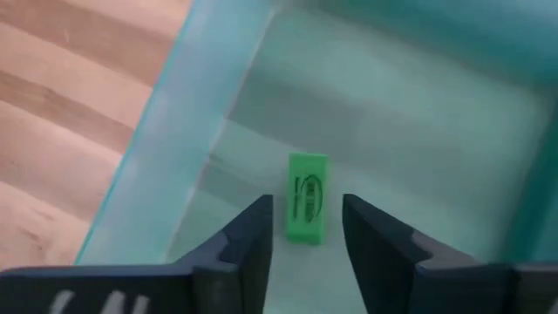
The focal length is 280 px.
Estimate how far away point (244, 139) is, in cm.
16.5
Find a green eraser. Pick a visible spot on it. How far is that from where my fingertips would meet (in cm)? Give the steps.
Where the fingertips would meet: at (312, 205), depth ≈ 10.9 cm
Green eraser: at (307, 164), depth ≈ 15.5 cm
Ahead = object depth - fingertip depth = 15.5 - 10.9 = 4.6 cm
Right of the fingertips ≈ 0.2 cm
Down from the fingertips ≈ -1.5 cm
Total distance = sqrt(ahead^2 + right^2 + down^2) = sqrt(4.6^2 + 0.2^2 + (-1.5)^2) = 4.8 cm
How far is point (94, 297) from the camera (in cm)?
3.5
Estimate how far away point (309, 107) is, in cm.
16.6
